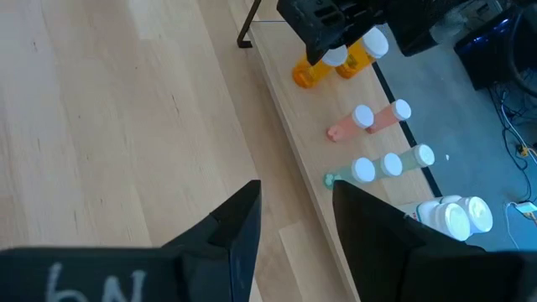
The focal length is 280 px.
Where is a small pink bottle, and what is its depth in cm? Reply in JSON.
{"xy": [349, 127], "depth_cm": 32.9}
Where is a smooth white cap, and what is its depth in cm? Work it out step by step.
Location: (362, 164)
Edge pixels: (363, 158), (363, 182)
Span in pixels = 182 - 158 = 24 px
Actual span ≈ 2.6 cm
Depth = focal length · actual span / span in pixels = 280 · 2.6 / 24 = 30.3 cm
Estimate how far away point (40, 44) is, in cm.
30.0
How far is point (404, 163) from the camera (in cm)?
35.2
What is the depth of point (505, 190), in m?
2.039
